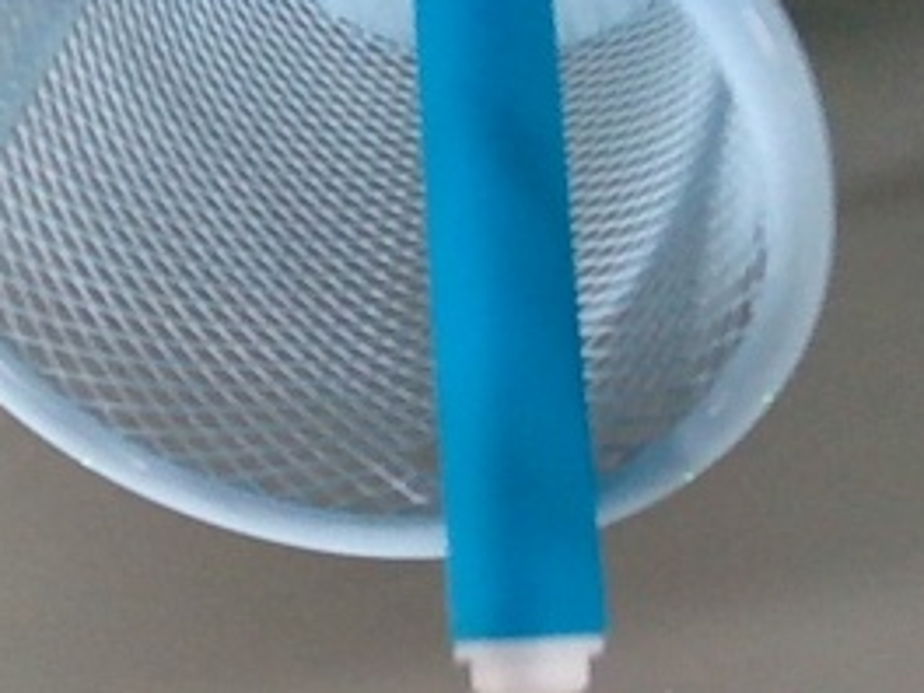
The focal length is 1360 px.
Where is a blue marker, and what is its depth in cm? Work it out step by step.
Position in the image: (519, 467)
Opposite edges: (432, 272), (571, 263)
Span in the image = sqrt((571 - 432)^2 + (272 - 263)^2) = 139 px
Physical span: about 1.4 cm
Depth = focal length * physical span / span in the image = 1360 * 1.4 / 139 = 13.7 cm
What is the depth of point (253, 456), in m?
0.16
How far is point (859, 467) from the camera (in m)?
0.26
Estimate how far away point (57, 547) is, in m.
0.34
